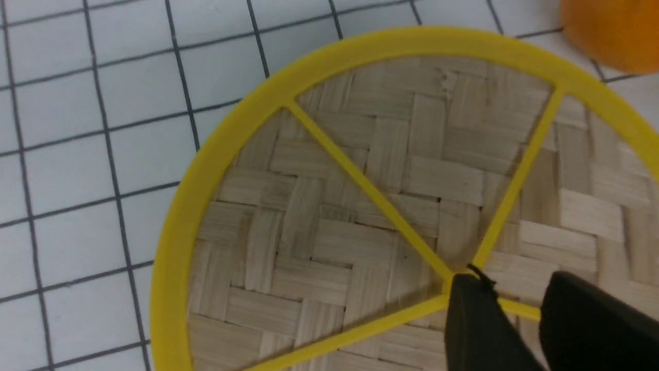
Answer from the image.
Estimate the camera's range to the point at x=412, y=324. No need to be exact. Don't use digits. Sixteen centimetres
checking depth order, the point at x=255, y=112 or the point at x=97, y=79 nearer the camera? The point at x=255, y=112
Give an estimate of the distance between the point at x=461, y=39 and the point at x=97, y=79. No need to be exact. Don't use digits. Twenty-one centimetres
